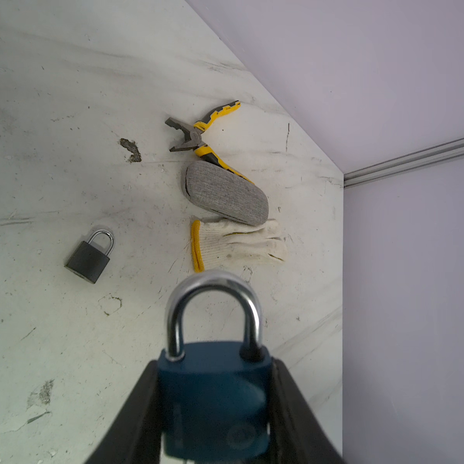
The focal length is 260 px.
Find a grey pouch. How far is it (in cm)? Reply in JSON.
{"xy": [217, 190], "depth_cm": 35.5}
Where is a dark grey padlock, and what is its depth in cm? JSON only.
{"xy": [88, 261], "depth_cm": 25.9}
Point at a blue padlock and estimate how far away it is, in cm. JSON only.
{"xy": [214, 376], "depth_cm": 8.1}
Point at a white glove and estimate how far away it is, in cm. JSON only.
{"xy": [227, 242], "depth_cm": 38.4}
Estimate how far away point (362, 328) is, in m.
0.65
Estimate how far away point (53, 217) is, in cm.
25.4
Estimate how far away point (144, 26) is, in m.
0.36
